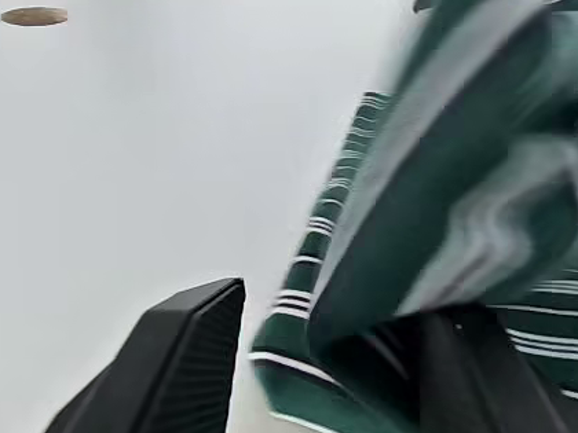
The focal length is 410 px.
- how far away is the point at (x=231, y=340) from the camera in this shot
- About 8.6 centimeters.
- At what distance from the camera does the point at (x=474, y=323) appear?
- About 6.7 centimeters.
- I'd like to know how much farther the point at (x=553, y=362) is than the point at (x=423, y=408) from where the camera is.
- About 4.6 centimeters.
- Depth-wise, which is further back, the point at (x=120, y=359) or the point at (x=295, y=263)?
- The point at (x=295, y=263).
- What's the depth of the point at (x=213, y=296) in this frame?
- About 8.2 centimeters.
